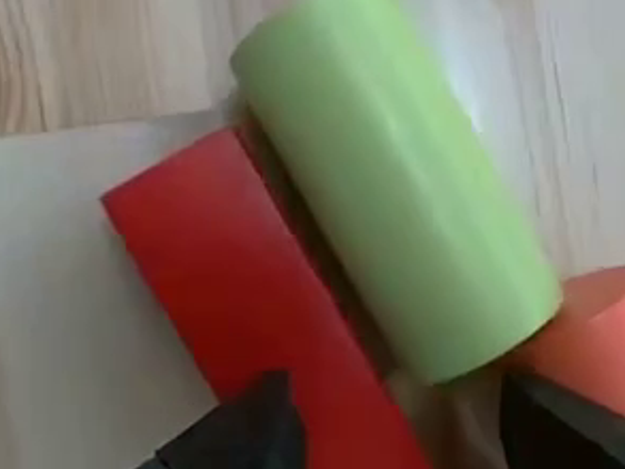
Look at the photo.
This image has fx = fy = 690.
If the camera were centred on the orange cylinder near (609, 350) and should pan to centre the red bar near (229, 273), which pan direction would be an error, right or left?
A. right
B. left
A
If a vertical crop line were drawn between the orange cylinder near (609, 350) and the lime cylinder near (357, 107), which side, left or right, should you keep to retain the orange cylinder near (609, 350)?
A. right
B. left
A
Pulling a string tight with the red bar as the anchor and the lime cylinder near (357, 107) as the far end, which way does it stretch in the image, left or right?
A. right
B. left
A
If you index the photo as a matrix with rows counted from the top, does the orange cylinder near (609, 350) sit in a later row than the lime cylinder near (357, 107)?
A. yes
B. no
A
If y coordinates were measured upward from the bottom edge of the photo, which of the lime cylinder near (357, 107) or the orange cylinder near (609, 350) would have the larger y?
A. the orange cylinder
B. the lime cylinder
B
